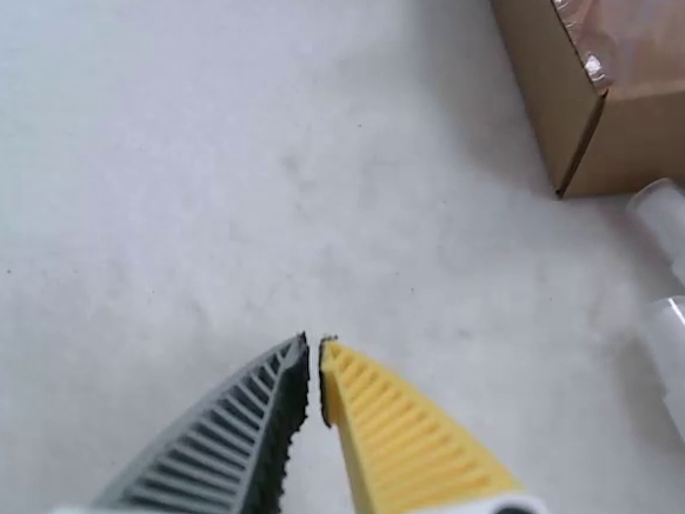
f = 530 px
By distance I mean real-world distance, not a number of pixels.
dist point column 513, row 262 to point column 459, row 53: 0.112 metres
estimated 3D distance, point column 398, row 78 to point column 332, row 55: 0.037 metres
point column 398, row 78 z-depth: 0.249 metres
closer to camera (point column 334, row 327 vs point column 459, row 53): Point column 334, row 327
